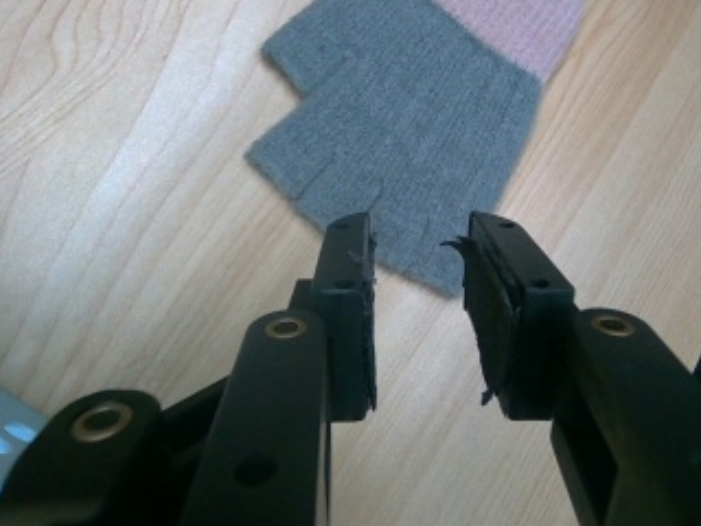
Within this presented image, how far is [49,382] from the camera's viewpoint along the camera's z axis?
16.0 cm

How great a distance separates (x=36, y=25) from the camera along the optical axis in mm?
177

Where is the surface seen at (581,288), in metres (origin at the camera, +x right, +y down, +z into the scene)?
(0.098, 0.011, 0.194)

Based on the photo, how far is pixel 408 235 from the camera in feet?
0.59

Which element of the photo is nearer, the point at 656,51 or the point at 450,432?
the point at 450,432

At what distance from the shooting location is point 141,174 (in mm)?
174

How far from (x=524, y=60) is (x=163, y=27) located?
145mm

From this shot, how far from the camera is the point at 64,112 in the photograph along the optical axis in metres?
0.17

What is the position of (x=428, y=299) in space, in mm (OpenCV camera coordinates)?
(30, 14, 183)

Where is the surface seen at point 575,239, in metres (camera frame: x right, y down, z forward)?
(0.096, -0.010, 0.196)

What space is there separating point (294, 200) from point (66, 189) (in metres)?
0.08

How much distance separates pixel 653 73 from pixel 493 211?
114 mm

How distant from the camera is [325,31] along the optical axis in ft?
0.61

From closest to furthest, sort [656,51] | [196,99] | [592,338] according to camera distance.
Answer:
[592,338], [196,99], [656,51]

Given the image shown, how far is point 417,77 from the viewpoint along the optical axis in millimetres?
186

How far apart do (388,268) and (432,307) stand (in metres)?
0.02

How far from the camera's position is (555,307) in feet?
0.25

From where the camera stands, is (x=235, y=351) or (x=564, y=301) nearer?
(x=564, y=301)

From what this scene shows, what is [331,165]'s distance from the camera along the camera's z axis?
179 mm

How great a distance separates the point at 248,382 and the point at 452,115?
154mm

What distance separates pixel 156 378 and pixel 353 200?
92 mm

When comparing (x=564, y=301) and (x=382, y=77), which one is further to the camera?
(x=382, y=77)

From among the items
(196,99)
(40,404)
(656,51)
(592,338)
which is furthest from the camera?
(656,51)
